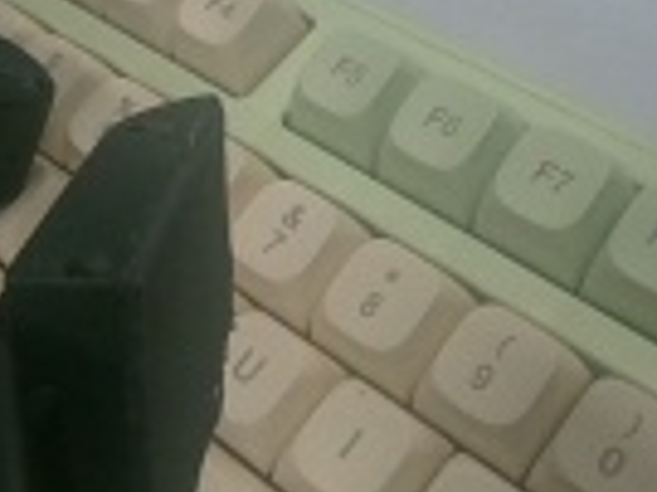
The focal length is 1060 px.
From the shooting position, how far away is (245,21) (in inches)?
6.90

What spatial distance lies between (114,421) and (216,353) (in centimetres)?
2.2

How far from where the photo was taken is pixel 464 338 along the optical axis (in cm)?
14.0

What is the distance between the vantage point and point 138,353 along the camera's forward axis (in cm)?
7.5

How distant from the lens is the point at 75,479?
0.078m

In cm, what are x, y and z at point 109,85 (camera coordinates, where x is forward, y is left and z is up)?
(17.6, 3.6, 2.7)

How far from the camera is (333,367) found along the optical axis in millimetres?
146

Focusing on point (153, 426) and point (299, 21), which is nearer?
point (153, 426)

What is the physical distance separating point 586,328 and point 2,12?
118 millimetres

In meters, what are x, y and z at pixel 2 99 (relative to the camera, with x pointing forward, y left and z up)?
(0.160, 0.048, 0.022)

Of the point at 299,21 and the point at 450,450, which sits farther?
the point at 299,21

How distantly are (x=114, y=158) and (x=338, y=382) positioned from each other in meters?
0.062

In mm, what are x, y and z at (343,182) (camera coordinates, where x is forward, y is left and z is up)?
(164, -3, 10)

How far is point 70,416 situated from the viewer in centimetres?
7.7

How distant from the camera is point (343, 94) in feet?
0.537

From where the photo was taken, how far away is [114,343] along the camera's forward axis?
0.244 feet

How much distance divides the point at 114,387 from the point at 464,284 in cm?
8.3

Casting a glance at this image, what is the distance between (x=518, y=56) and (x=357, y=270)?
0.274 ft

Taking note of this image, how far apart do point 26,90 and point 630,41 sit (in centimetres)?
11.7

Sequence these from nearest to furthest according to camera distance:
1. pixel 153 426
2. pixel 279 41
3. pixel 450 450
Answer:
pixel 153 426, pixel 450 450, pixel 279 41

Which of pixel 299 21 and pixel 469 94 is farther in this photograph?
pixel 299 21

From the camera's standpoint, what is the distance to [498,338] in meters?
0.138

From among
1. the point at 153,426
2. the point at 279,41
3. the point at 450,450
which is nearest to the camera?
the point at 153,426
